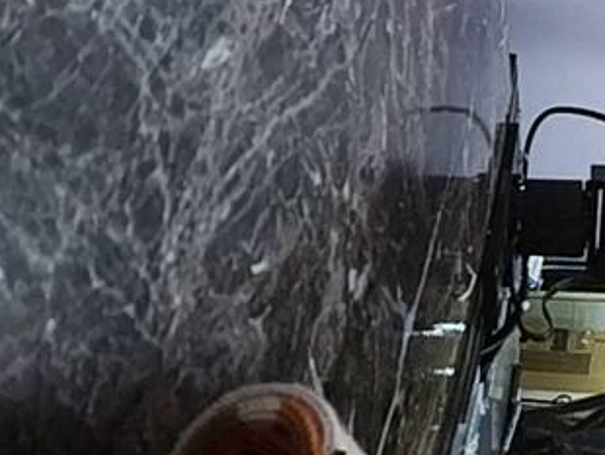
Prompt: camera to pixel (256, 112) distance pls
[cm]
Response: 11.8 centimetres

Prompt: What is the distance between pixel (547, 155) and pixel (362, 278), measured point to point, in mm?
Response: 612 millimetres

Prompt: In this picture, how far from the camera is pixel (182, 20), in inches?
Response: 3.7 inches

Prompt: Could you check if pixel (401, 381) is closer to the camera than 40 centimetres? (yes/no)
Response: yes

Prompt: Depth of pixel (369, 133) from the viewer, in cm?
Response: 18.3 centimetres

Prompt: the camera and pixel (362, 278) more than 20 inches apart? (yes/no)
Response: no

